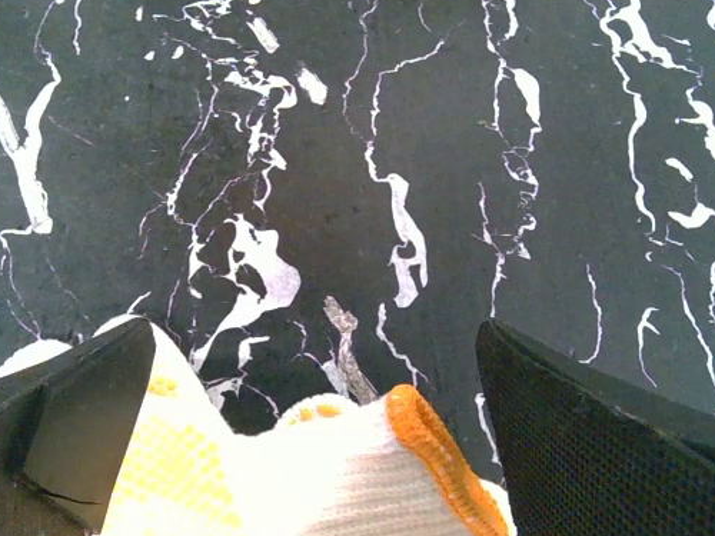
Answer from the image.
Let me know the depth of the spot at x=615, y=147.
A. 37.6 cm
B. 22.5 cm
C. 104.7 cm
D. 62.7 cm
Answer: B
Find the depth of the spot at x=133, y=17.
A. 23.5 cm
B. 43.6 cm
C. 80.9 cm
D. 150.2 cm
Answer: A
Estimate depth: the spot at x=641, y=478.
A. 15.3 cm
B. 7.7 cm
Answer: B
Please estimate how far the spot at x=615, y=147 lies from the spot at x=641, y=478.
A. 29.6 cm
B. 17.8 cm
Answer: B
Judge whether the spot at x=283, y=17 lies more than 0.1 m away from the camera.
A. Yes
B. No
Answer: A
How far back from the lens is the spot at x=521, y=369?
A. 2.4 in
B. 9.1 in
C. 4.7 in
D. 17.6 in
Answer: C
